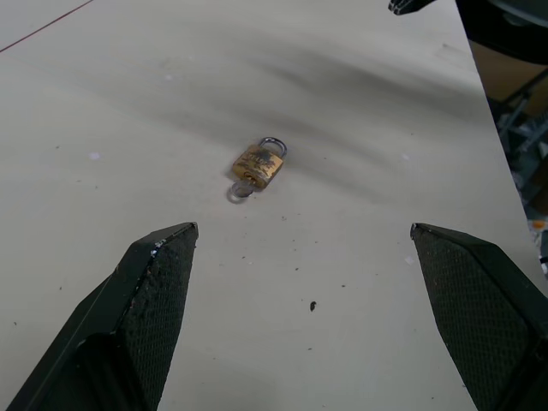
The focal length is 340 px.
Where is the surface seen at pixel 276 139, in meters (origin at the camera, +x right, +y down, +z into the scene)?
(0.001, -0.044, 0.221)

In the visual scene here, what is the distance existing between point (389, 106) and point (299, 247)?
175mm

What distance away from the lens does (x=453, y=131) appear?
287mm

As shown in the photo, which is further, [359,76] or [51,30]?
[359,76]

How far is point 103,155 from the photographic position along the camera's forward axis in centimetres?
18.2

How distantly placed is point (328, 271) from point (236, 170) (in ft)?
0.251

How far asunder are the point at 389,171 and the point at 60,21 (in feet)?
0.866

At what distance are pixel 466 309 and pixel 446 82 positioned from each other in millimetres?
339

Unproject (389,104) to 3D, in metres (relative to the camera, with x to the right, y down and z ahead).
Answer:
(0.098, -0.088, 0.287)

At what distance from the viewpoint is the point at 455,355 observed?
0.079 meters

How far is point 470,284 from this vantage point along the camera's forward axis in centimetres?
7.3

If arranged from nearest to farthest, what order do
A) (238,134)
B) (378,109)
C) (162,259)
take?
(162,259)
(238,134)
(378,109)

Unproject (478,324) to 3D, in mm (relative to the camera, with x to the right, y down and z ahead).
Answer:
(43, 25, 71)

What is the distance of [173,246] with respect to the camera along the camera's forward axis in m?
0.083

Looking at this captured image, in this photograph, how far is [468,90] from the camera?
1.140 feet

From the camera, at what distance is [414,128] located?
27.3 cm

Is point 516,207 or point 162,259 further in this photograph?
point 516,207

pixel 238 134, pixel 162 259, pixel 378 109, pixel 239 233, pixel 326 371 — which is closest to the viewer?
pixel 162 259

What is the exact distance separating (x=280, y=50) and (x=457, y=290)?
275 mm

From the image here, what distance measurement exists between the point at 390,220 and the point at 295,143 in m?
0.078

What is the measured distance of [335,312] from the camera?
15.6cm

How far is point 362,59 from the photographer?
12.97 inches

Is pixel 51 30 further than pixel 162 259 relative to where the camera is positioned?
Yes
